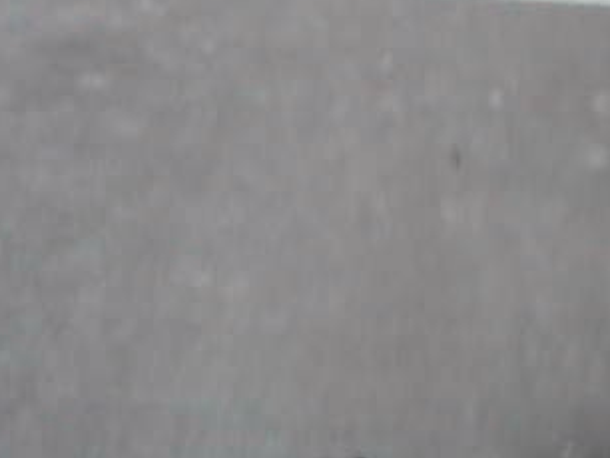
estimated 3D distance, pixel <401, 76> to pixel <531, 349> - 10.6 in
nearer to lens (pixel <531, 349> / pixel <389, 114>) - pixel <531, 349>
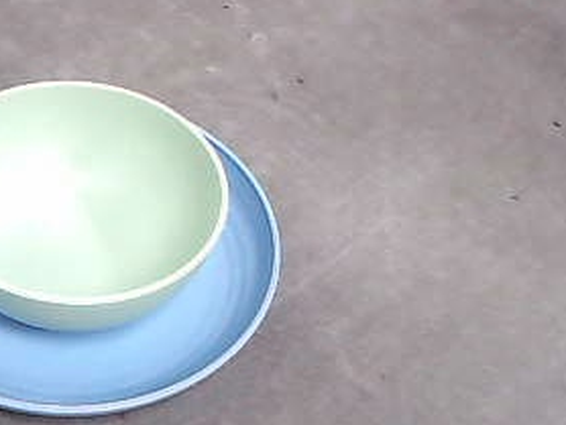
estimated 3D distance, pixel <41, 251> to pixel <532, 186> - 11.4 in
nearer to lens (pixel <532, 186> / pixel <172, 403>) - pixel <172, 403>
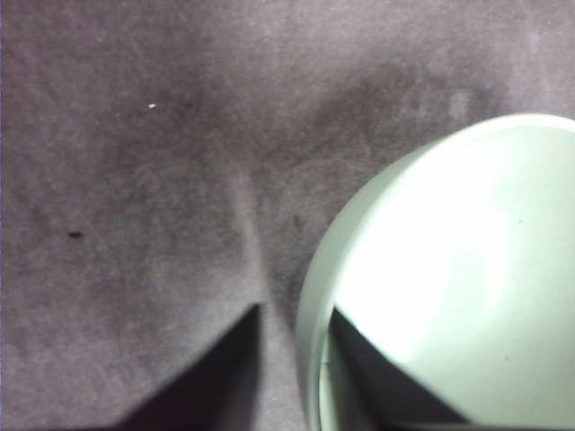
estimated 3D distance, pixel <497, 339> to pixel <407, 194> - 2.8 in
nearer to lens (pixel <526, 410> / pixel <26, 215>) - pixel <26, 215>
